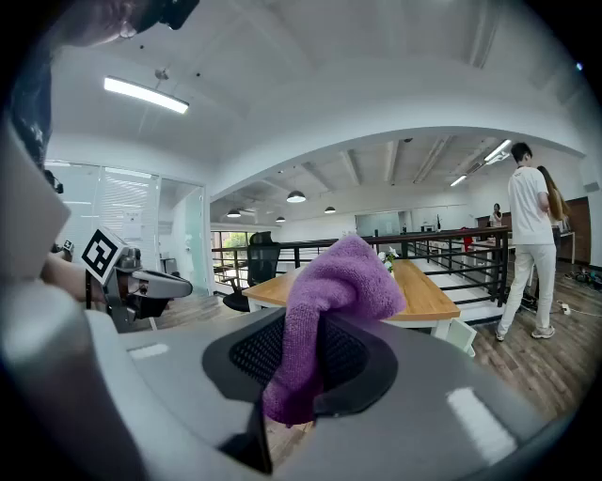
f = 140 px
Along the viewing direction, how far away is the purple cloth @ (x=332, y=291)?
93mm.
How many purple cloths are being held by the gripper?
The gripper is holding one purple cloth.
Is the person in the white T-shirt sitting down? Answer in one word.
No
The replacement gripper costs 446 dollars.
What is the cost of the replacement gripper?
The replacement gripper costs 446 dollars.
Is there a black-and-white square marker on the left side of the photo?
Yes, there is a black-and-white square marker on the left side.
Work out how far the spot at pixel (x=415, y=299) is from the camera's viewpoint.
463mm.
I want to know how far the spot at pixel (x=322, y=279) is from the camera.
98mm.
